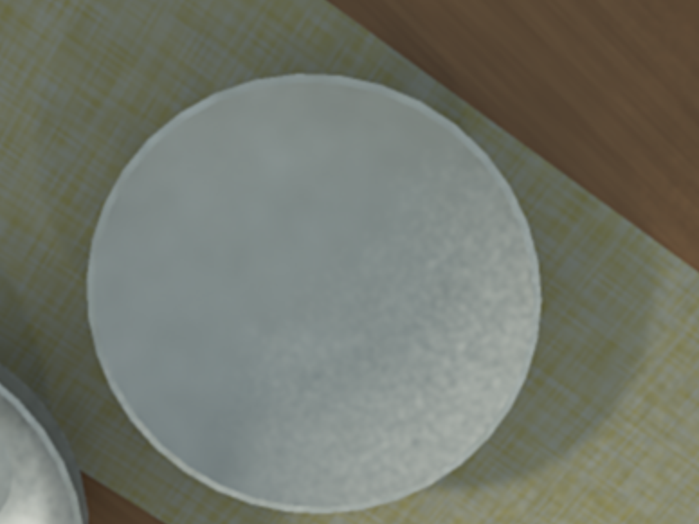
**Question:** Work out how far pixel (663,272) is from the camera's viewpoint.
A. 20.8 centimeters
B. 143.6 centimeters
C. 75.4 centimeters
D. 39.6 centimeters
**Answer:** D

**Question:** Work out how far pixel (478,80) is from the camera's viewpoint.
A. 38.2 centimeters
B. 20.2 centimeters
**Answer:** A

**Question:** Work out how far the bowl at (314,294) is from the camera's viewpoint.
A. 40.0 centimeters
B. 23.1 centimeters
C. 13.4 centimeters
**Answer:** A

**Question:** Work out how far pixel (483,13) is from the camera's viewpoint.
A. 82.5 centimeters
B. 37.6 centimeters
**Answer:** B

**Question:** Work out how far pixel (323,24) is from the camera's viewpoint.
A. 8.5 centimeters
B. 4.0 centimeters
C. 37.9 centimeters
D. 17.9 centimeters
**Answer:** C

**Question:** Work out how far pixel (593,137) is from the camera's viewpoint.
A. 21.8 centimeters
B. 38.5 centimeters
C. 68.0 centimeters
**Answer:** B

